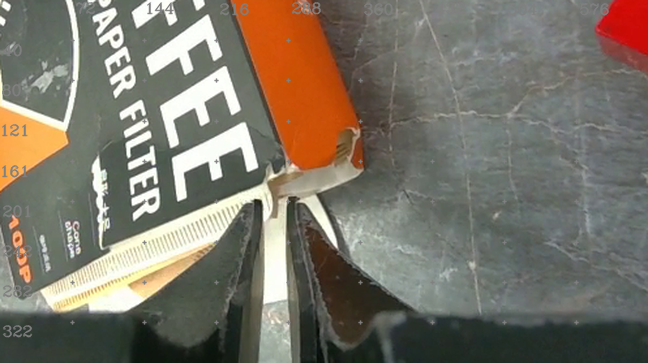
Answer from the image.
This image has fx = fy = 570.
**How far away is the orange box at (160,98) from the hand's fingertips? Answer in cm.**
~5.1 cm

